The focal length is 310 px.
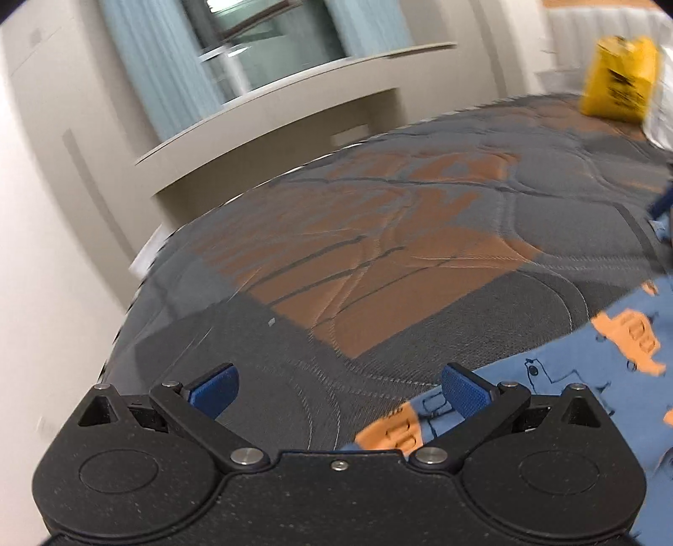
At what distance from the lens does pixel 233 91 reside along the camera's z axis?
67.17 inches

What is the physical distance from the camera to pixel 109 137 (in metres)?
1.08

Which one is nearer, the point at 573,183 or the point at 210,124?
the point at 573,183

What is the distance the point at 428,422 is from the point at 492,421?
5.14 inches

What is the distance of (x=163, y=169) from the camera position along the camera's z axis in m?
1.26

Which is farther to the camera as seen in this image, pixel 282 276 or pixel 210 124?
pixel 210 124

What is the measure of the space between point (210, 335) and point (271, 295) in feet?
0.33

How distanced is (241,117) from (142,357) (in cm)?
126.6

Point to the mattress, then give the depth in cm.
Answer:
(378,234), 45.7 cm

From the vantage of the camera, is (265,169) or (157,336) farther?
(265,169)

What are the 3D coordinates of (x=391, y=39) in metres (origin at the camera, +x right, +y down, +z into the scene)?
(0.330, -1.665, 1.583)

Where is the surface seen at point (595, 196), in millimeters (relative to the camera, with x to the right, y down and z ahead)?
(382, -139, 343)

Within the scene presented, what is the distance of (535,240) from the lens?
0.32m

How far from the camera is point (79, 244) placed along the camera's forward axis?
125.5cm

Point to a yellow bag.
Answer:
(618, 76)

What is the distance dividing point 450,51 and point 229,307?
180.7cm

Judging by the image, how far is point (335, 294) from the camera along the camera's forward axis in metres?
0.37

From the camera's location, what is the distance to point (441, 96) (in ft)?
4.78

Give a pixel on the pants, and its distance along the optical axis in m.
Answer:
[589,356], 0.184 m

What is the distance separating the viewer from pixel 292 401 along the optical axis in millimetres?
266
